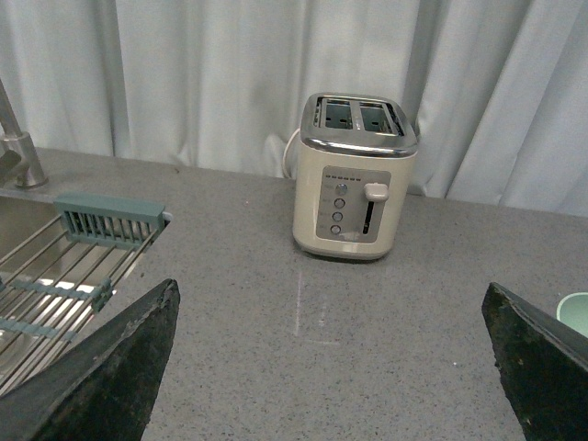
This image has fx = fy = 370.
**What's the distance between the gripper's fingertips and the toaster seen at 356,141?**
36.7cm.

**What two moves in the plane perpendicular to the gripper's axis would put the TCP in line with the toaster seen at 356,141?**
Right by 6.5cm / down by 6.7cm.

